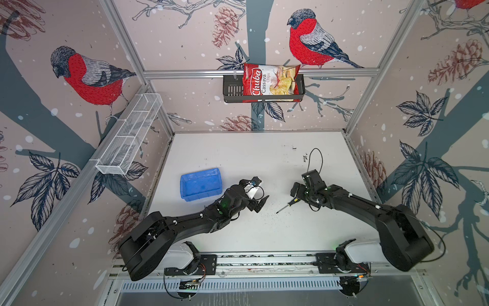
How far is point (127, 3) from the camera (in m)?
0.738
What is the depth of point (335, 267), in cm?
73.5
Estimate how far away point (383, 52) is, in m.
0.884
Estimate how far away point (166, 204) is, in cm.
90.8
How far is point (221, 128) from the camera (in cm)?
125.7
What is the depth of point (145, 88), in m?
0.954
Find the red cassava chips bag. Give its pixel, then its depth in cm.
(258, 79), 89.0 cm
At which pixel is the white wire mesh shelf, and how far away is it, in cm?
(120, 153), 72.6 cm
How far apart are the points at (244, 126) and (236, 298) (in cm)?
90.1
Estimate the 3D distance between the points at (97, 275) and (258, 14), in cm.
120.8
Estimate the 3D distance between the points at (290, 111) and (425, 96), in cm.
62.4
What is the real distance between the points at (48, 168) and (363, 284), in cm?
111.8
